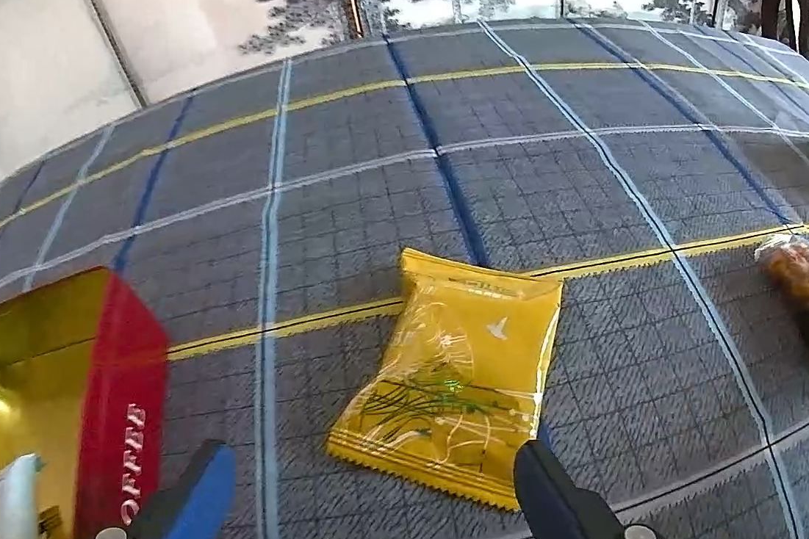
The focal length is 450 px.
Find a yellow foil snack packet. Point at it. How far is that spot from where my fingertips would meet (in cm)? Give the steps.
Where the fingertips would meet: at (374, 444), depth ≈ 13.1 cm
Yellow foil snack packet: at (448, 409), depth ≈ 15.6 cm
Forward = object depth - fingertip depth = 15.6 - 13.1 = 2.5 cm
Right of the fingertips ≈ 2.6 cm
Down from the fingertips ≈ -0.6 cm
Straight-line distance = √(forward² + right² + down²) = √(2.5² + 2.6² + (-0.6)²) = 3.7 cm
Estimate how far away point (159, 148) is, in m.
0.335
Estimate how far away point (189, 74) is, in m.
0.782
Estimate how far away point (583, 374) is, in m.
0.165
